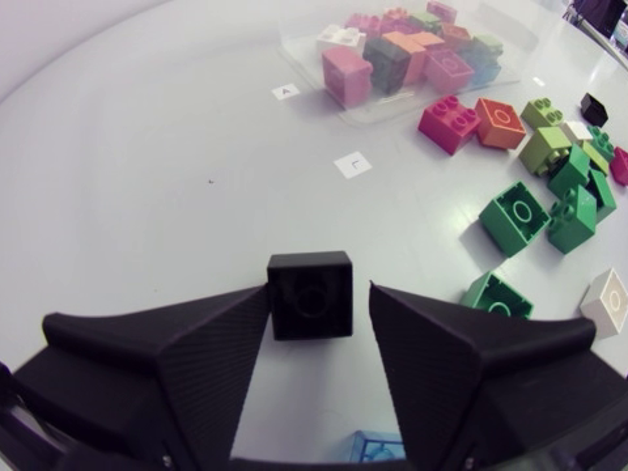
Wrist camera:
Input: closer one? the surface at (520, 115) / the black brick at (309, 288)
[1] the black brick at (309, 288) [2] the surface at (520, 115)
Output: [1] the black brick at (309, 288)
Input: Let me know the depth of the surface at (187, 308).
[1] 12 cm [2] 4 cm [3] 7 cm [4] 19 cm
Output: [3] 7 cm
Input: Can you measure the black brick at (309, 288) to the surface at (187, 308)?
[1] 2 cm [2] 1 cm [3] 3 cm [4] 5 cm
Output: [4] 5 cm
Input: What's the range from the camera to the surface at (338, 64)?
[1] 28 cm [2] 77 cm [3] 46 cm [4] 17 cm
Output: [4] 17 cm
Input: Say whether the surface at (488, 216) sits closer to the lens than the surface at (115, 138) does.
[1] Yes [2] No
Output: [1] Yes
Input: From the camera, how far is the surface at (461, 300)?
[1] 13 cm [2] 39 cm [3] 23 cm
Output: [1] 13 cm
